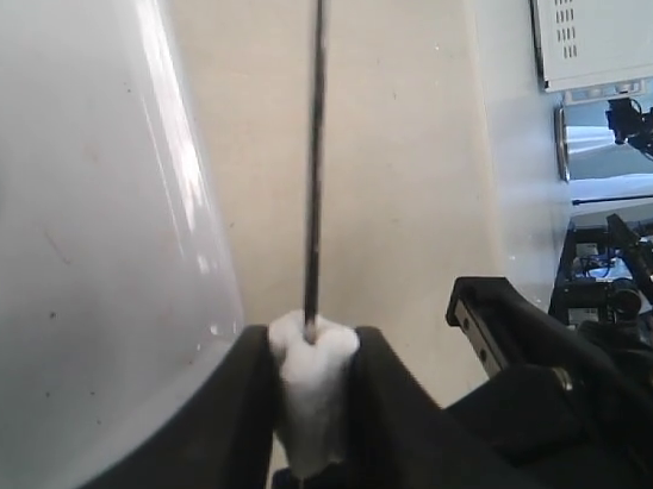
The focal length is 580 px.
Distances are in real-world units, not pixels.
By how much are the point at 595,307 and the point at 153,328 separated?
1388 mm

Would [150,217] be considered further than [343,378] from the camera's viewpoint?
Yes

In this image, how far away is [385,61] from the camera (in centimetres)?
44.3

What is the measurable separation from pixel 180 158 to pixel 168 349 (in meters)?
0.070

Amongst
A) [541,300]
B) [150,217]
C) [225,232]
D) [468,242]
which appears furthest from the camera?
[541,300]

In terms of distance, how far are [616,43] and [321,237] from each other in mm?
1237

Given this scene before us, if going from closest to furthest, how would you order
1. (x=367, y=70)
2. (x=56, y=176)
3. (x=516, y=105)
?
(x=56, y=176) → (x=367, y=70) → (x=516, y=105)

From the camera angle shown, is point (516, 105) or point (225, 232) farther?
point (516, 105)

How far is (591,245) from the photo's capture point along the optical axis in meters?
1.777

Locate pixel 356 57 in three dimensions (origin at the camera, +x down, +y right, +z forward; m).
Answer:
(-0.127, 0.021, 0.393)

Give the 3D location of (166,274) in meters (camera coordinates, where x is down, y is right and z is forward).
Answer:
(0.011, -0.057, 0.209)

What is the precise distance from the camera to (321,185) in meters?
0.328

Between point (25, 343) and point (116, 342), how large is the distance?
32 mm

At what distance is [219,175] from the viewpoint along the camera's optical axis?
247mm

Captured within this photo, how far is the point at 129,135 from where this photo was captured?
7.72 inches

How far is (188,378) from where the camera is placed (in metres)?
0.217

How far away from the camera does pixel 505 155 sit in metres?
0.910

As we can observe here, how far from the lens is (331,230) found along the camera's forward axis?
1.122 feet

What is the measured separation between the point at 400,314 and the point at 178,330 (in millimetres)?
247

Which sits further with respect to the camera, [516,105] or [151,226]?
[516,105]

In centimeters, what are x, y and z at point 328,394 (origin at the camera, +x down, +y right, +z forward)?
(2.7, 0.0, 10.6)

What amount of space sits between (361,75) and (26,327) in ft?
0.976

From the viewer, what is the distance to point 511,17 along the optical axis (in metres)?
1.072
